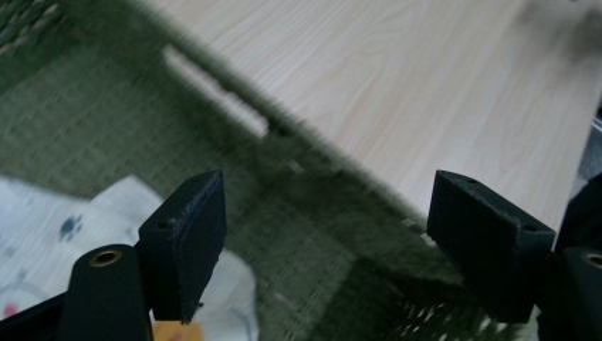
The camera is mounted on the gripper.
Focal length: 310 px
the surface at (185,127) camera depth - 26.2 cm
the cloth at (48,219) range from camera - 20.6 cm
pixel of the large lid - No large lid in view
